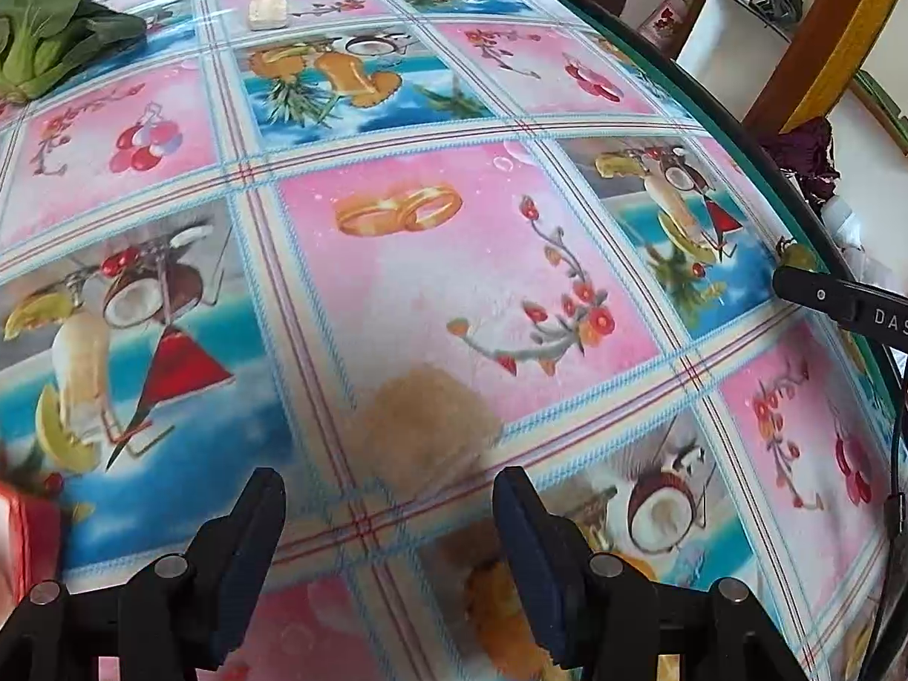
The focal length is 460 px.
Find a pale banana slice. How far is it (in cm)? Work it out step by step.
Location: (425, 419)
Opposite edges: (368, 397), (477, 472)
Apparent size = √((477 − 368)² + (472 − 397)²) = 132 px
Physical size ≈ 4.1 cm
Distance = focal length × physical size / apparent size = 460 × 4.1 / 132 = 14.3 cm
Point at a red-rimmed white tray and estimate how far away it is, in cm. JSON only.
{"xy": [33, 532], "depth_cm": 9.2}
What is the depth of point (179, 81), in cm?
21.5
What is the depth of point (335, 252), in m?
0.167
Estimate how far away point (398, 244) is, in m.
0.171
